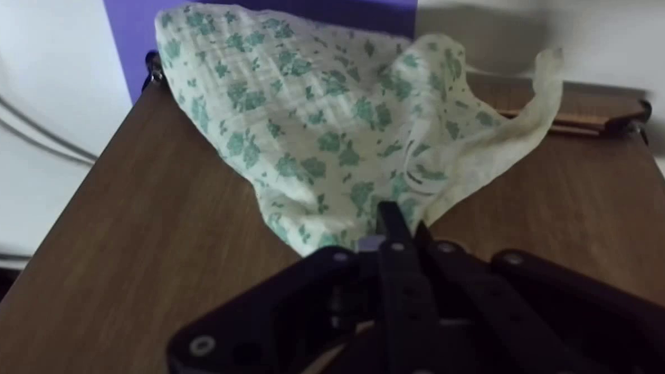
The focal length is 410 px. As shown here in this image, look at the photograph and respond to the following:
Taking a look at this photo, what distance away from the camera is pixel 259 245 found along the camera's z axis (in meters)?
0.248

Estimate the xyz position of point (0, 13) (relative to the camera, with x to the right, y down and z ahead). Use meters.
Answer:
(-0.293, -0.153, 0.355)

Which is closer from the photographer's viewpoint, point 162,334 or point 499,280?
point 499,280

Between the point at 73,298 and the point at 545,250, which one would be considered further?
the point at 545,250

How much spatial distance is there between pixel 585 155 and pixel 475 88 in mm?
95

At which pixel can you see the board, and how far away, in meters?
[161, 249], 0.243 meters

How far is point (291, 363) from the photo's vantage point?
0.101m

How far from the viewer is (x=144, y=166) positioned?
28.7 centimetres

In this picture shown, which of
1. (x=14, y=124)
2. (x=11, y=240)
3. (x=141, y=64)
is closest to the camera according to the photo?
(x=141, y=64)

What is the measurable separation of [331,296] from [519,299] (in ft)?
0.157

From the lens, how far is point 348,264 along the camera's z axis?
0.118m

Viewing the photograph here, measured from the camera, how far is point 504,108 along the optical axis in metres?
0.314

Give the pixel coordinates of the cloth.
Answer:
(312, 121)

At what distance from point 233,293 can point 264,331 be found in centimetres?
14.5

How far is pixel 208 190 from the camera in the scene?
10.84 inches

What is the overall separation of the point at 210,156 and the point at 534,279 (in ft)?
0.775

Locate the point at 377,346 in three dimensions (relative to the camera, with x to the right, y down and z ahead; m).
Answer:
(0.010, 0.034, 0.088)

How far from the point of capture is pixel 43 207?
46.6 cm

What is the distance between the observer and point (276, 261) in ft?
0.793
